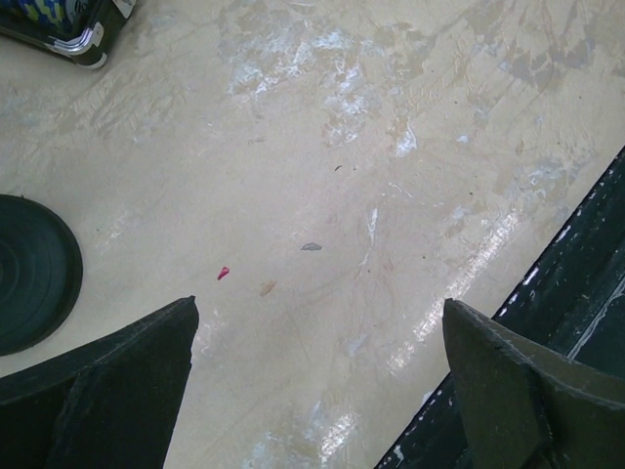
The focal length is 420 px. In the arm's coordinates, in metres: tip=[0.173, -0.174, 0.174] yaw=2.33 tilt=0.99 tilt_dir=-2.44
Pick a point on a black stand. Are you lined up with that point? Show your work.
Black stand: pixel (0, 249)
Going straight down, the gripper lands at: (309, 304)
Error right in the picture ≈ -0.206 m
Error up in the picture ≈ 0.034 m
Picture right, in the arm's axes = (cos(yaw), sin(yaw)) = (cos(2.33), sin(2.33)) = (-0.688, 0.725)
Picture up, in the arm's axes = (-sin(yaw), cos(yaw)) = (-0.725, -0.688)
Move = error right * picture right + error up * picture up = -0.206 * (-0.688, 0.725) + 0.034 * (-0.725, -0.688) = (0.117, -0.173) m
New position = tip + move = (0.173, -0.174) + (0.117, -0.173) = (0.290, -0.347) m
Distance to move = sqrt(0.117^2 + (-0.173)^2) = 0.209 m
Lined up (within 0.02 m)? 0.209 >= 0.02, so no
